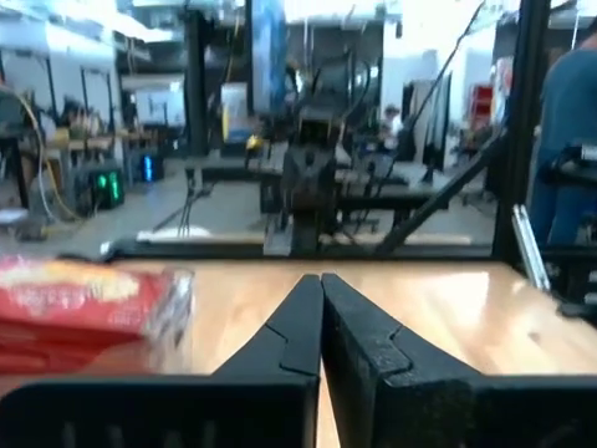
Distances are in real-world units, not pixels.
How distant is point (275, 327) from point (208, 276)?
0.623 metres

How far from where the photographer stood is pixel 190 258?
74.6 cm

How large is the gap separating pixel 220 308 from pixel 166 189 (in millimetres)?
5245

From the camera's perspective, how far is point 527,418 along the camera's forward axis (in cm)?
3.6

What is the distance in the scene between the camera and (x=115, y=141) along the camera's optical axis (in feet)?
16.330

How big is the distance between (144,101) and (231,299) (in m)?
5.043

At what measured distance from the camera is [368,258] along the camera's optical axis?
0.744 m

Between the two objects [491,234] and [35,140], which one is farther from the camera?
[35,140]

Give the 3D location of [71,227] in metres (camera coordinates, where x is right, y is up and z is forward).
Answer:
(-2.244, -0.031, 3.897)

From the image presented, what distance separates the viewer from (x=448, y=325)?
1.708 feet

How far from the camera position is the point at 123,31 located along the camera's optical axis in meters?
4.861

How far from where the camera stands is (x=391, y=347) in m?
0.066

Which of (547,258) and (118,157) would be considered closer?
(547,258)

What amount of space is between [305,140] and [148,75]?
509.5 cm

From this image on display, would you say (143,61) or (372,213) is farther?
(143,61)

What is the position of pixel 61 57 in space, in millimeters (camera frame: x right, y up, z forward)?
(-2737, 1918, 4554)

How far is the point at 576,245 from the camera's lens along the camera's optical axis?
0.771m

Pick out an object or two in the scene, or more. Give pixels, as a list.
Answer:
- person (588, 112)
